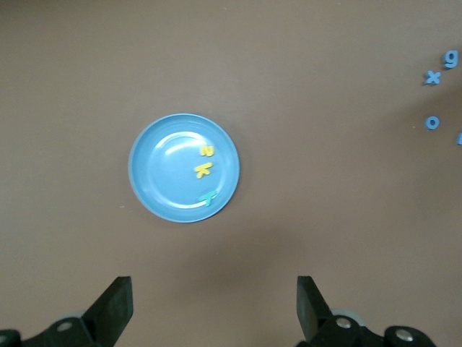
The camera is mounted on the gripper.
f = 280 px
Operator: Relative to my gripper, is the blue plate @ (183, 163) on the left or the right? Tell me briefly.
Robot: Left, that's it.
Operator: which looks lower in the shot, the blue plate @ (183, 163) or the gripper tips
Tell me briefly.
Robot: The gripper tips are lower in the shot.
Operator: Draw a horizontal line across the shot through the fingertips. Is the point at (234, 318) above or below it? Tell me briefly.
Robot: In the shot, the point at (234, 318) is below the fingertips.
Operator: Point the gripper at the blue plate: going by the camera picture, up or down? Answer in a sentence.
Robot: Camera frame says up.
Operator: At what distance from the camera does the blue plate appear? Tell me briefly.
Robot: 523mm or so.
